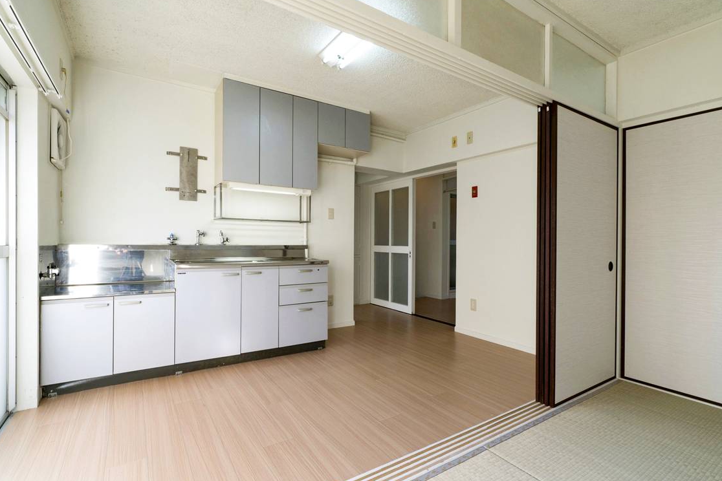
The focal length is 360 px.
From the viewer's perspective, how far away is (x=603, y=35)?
8.51ft

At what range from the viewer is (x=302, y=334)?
353cm

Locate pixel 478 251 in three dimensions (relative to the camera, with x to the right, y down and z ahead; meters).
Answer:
(1.37, 0.13, 4.14)

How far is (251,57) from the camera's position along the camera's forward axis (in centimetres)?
294

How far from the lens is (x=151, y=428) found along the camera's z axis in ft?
6.98

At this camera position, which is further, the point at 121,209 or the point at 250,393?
the point at 121,209

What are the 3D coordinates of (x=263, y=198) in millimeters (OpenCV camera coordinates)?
(-1068, -459, 3963)

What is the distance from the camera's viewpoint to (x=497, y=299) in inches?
154

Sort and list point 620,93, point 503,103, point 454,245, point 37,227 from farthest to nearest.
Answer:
point 454,245
point 503,103
point 620,93
point 37,227

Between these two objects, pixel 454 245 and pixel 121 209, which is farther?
pixel 454 245

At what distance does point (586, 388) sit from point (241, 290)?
2889 millimetres

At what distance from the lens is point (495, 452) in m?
1.88

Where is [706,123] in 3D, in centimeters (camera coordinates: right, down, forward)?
(244, -83, 246)

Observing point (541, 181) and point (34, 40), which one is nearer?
point (34, 40)

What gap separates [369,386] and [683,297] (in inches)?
95.3

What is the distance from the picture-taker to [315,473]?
1721 millimetres

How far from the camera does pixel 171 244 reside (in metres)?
3.40

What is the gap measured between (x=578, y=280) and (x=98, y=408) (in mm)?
3393

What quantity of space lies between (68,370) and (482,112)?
4328 mm

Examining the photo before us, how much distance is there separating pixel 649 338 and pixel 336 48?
332cm

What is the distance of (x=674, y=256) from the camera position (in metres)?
2.61

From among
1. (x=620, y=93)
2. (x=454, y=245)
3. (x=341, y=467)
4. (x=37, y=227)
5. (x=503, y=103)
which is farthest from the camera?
(x=454, y=245)

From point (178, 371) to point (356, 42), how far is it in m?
2.94
